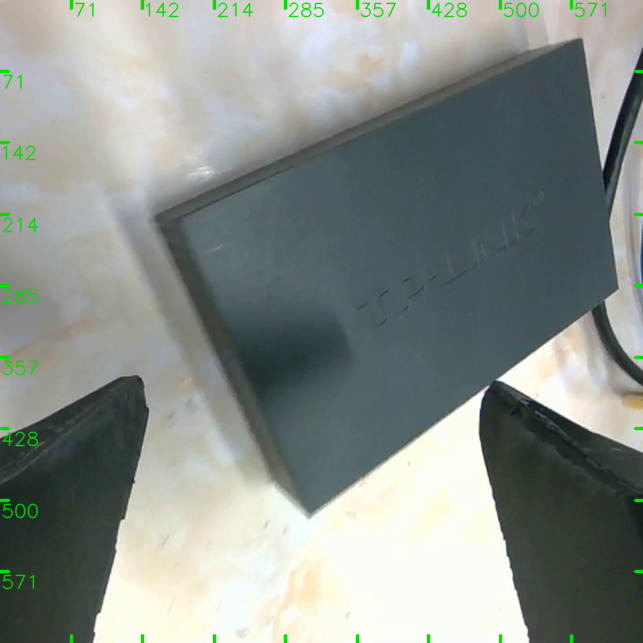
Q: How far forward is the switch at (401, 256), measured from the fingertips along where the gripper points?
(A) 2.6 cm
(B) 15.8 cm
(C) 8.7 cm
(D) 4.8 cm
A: (D)
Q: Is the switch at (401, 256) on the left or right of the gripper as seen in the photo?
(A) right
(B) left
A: (A)
